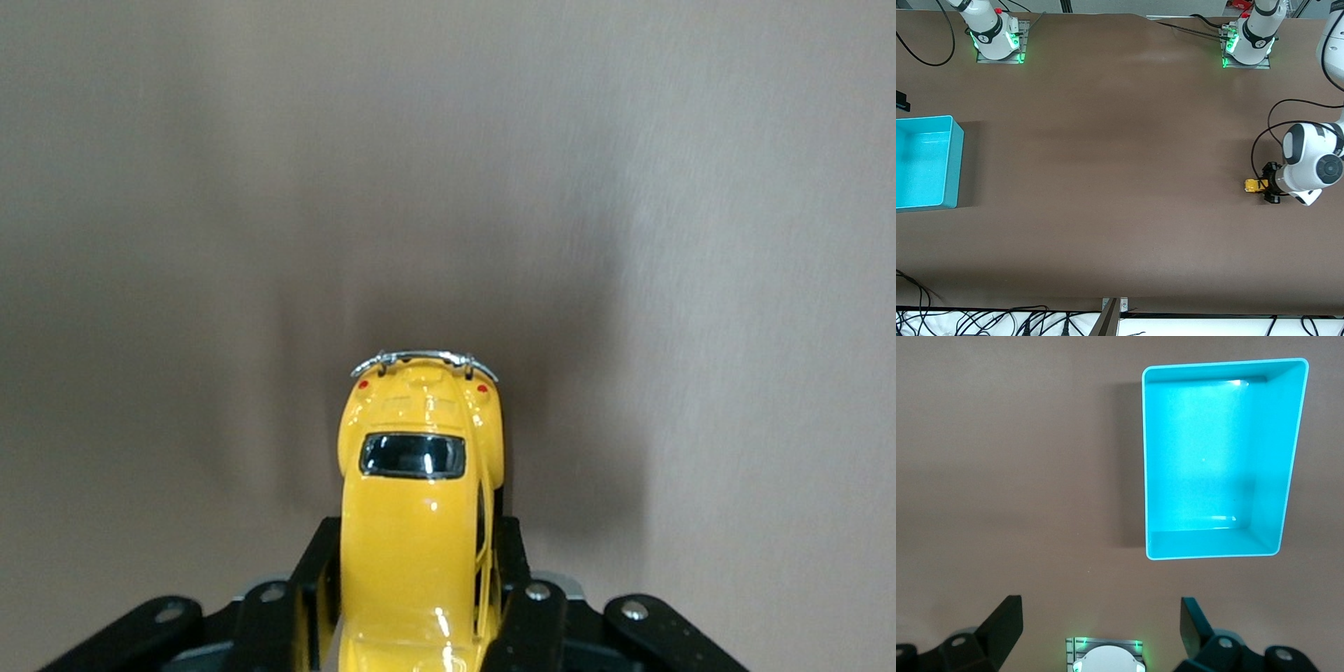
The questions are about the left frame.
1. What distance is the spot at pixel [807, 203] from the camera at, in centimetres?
13.9 cm
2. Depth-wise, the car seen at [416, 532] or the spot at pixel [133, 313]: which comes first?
the car seen at [416, 532]
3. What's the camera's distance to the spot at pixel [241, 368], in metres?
0.169 m
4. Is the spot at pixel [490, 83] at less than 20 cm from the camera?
yes
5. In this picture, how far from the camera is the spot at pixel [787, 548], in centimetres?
15.1 cm
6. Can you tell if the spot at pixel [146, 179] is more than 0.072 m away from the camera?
yes
